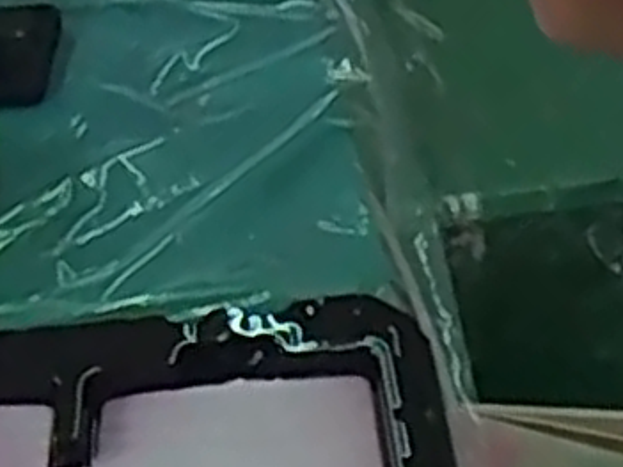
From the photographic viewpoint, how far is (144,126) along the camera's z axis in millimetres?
544

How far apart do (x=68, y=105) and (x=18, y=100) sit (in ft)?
0.087

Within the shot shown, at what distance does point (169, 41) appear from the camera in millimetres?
596

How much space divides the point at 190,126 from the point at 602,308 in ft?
2.165

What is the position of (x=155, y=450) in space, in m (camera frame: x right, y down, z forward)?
(-0.050, 0.069, 0.379)

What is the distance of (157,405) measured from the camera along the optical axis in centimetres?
39.2

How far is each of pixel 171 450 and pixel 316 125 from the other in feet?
0.666

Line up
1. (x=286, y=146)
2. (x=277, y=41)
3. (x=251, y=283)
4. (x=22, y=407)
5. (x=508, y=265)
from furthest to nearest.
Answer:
(x=508, y=265)
(x=277, y=41)
(x=286, y=146)
(x=251, y=283)
(x=22, y=407)

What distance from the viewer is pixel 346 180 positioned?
1.700 ft

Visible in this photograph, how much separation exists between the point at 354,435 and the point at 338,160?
17.8 cm

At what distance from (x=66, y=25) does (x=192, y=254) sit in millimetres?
199

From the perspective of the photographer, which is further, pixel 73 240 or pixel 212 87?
pixel 212 87

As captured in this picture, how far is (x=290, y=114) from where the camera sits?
54.6 cm

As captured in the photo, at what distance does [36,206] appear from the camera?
1.672 ft

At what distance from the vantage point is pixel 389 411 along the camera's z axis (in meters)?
0.377

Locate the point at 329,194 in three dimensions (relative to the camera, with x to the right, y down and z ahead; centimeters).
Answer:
(0.7, -1.7, 50.6)

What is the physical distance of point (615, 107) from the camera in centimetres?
111.5

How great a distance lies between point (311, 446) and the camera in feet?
1.229

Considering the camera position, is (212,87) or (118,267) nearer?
(118,267)

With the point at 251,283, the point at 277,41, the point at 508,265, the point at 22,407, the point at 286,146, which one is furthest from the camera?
the point at 508,265

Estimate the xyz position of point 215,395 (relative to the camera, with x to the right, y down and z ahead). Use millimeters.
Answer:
(-32, 53, 392)

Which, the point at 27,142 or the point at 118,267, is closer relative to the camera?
the point at 118,267

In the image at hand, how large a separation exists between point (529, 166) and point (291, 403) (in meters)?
0.743
